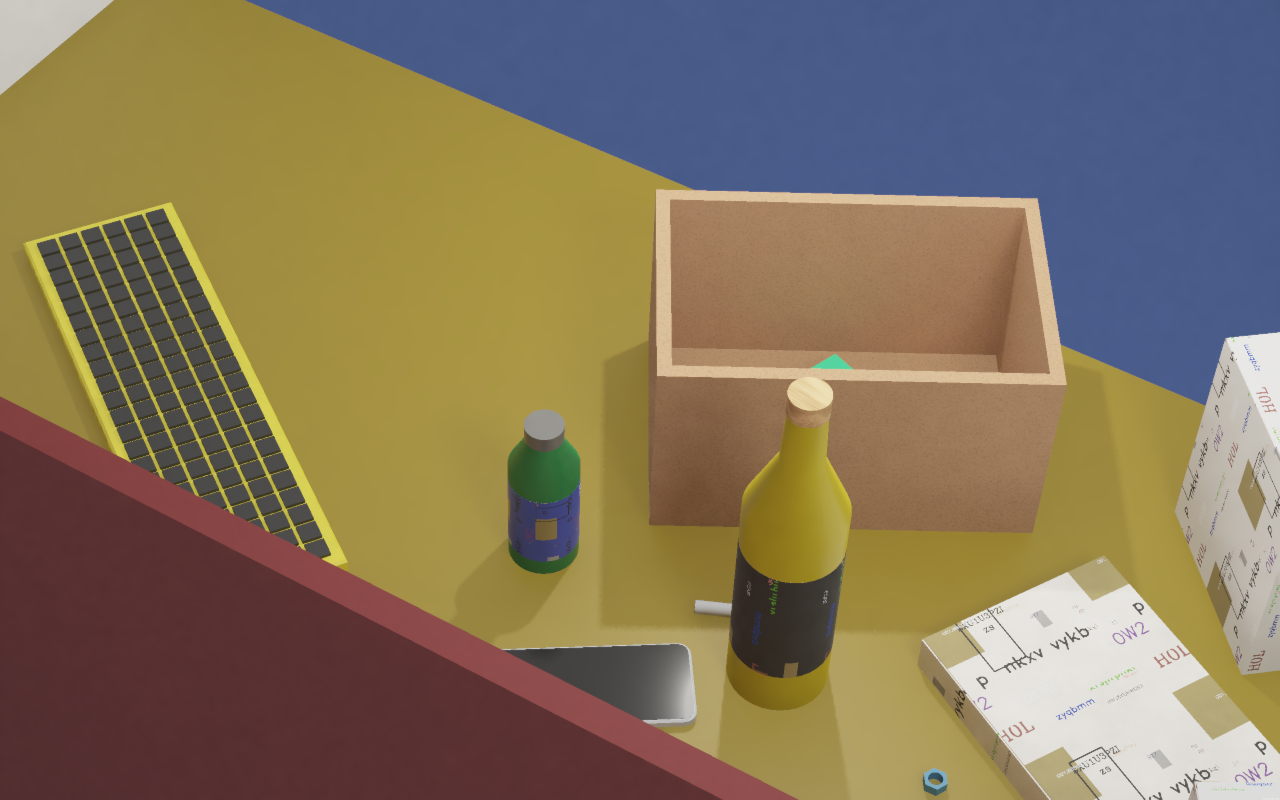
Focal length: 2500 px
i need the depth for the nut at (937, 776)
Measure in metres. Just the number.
1.79

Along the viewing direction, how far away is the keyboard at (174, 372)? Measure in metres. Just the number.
2.02

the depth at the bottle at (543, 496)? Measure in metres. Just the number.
1.85

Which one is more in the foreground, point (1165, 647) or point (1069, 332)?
point (1165, 647)

